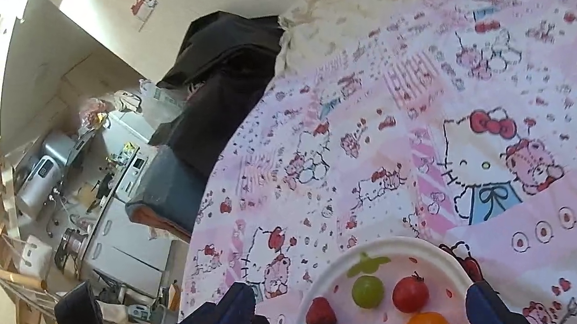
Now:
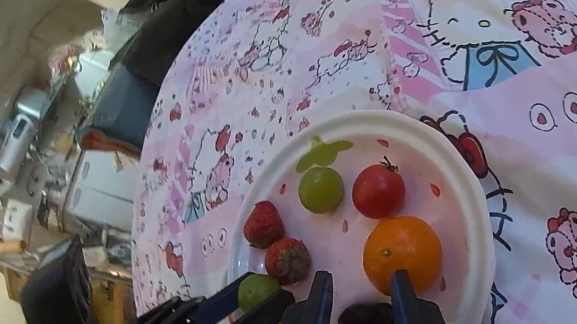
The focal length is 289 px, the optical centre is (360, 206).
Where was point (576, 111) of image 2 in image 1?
[544, 234]
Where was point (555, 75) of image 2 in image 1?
[532, 210]
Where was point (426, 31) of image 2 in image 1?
[443, 170]
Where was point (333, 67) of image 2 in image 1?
[372, 193]
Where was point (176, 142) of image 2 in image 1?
[228, 233]
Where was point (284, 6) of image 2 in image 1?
[323, 121]
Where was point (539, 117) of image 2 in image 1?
[518, 242]
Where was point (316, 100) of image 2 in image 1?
[362, 223]
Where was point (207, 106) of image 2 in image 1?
[257, 205]
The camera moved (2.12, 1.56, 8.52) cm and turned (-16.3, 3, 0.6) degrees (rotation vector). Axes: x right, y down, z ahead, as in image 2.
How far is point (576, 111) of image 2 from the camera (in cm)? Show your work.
In image 1: (544, 234)
Lens distortion: too large to triangulate
Depth by eye ≈ 11.3 cm
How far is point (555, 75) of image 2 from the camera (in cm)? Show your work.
In image 1: (532, 210)
Lens distortion: too large to triangulate
Depth by eye ≈ 12.1 cm
